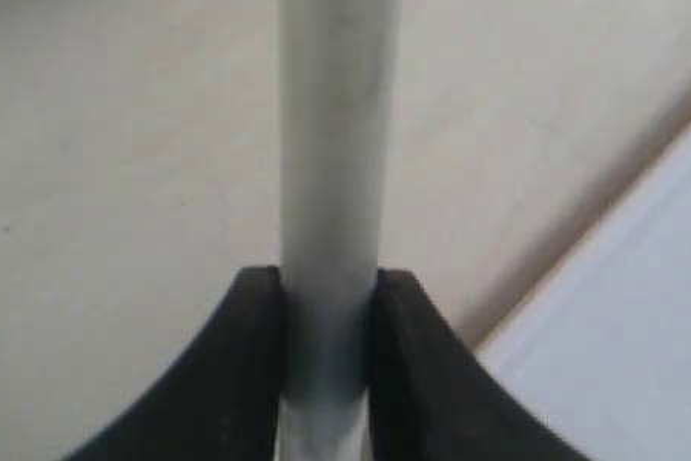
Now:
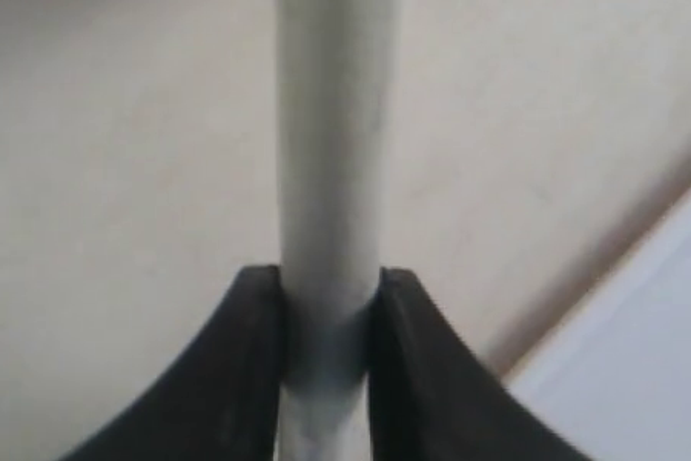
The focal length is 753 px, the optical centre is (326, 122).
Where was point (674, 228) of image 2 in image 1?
[677, 161]
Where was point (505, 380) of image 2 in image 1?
[516, 311]
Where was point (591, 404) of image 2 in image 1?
[599, 335]
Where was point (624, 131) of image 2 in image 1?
[627, 66]
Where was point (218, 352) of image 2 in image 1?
on the gripper
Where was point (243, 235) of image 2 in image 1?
[259, 168]
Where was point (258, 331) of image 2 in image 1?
on the gripper
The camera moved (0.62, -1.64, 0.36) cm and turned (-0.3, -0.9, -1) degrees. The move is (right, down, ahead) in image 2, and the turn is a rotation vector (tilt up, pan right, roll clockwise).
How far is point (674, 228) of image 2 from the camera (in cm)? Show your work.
Same point in image 1: (677, 161)
Lens distortion: small
Without the rotation = (677, 161) rotated by (0.3, 0.9, 1) degrees = (691, 164)
Disparity in y = 164 - 228 = -64 px
Pixels from centre = 164 - 122 = 42 px
Depth = (focal length * move down - pixels from centre * move ahead) / disparity = (753 * (-1.64) - 42 * 0.36) / (-64) = (-1234.92 - 15.12) / (-64) = -1250.04 / (-64) = 19.5 cm
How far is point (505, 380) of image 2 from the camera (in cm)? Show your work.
Same point in image 1: (516, 311)
Lens distortion: small
Without the rotation = (516, 311) rotated by (0.3, 0.9, 1) degrees = (525, 311)
Disparity in y = 311 - 380 = -69 px
Pixels from centre = 311 - 122 = 189 px
Depth = (focal length * move down - pixels from centre * move ahead) / disparity = (753 * (-1.64) - 189 * 0.36) / (-69) = (-1234.92 - 68.04) / (-69) = -1302.96 / (-69) = 18.9 cm
